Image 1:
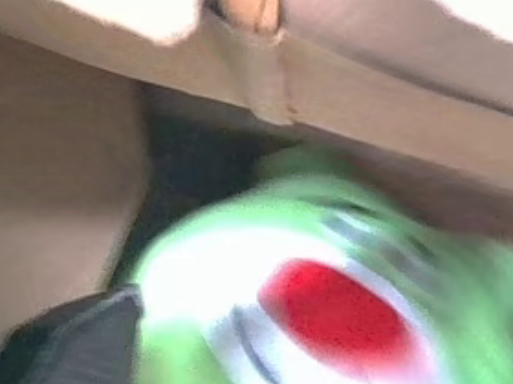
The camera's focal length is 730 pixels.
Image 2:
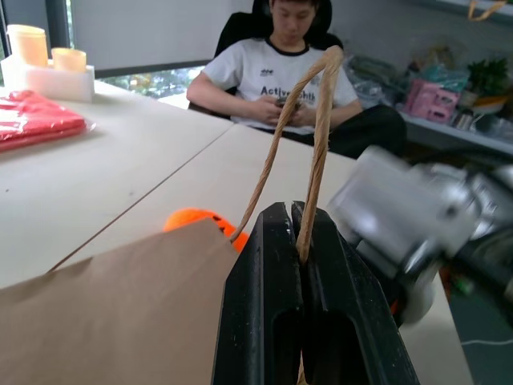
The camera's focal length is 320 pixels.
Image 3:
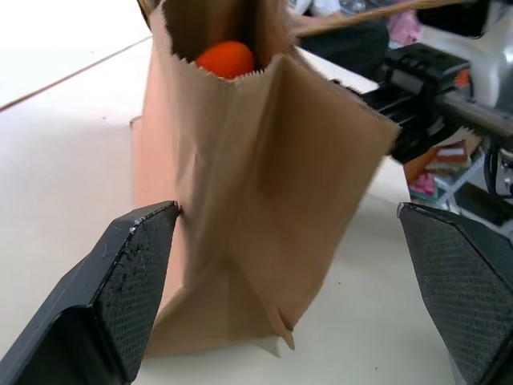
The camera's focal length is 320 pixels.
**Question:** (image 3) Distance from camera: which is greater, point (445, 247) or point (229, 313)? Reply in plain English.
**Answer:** Looking at point (445, 247) and point (229, 313), the one further back is point (229, 313).

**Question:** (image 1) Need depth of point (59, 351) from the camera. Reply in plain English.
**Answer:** Measured from the camera, point (59, 351) is 0.078 meters away.

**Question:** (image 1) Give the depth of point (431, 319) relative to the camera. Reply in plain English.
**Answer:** Point (431, 319) has a depth from the camera of 0.124 meters.

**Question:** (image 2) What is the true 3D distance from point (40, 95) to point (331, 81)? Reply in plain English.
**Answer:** The Euclidean distance from point (40, 95) to point (331, 81) measures 0.655 meters.

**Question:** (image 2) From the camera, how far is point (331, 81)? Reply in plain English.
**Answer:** The distance from the camera to point (331, 81) is 0.066 meters.

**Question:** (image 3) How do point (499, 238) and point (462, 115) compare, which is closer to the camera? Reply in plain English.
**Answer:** Of point (499, 238) and point (462, 115), the shallower in depth is point (499, 238).

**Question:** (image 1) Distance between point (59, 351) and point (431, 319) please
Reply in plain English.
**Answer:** The straight-line distance between point (59, 351) and point (431, 319) is 0.069 meters.

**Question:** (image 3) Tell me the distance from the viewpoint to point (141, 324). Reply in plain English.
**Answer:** The distance between the camera and point (141, 324) comes out to 0.071 meters.

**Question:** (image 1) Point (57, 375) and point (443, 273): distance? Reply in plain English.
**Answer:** The segment joining point (57, 375) and point (443, 273) has a length of 0.080 meters.

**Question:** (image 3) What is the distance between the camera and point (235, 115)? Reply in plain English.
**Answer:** The distance between the camera and point (235, 115) comes out to 0.078 meters.

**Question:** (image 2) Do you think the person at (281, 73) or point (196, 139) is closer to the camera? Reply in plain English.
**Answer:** From the camera's viewpoint, the closer of the person at (281, 73) and point (196, 139) is point (196, 139).

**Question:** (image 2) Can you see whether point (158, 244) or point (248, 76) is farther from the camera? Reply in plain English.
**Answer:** Comparing point (158, 244) with point (248, 76), the object at greater depth is point (248, 76).

